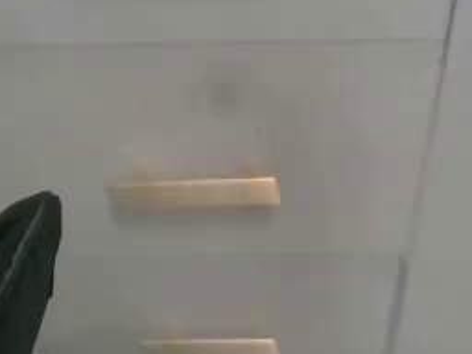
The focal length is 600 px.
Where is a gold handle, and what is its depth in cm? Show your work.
Location: (253, 192)
Opposite edges: (111, 196), (279, 191)
Size in pixels = sqrt((279 - 111)^2 + (196 - 191)^2) = 168 px
Actual size ≈ 14.2 cm
Distance = focal length * actual size / size in pixels = 600 * 14.2 / 168 = 50.7 cm
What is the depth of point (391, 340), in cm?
63.3
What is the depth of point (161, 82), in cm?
44.1
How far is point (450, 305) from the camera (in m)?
0.596
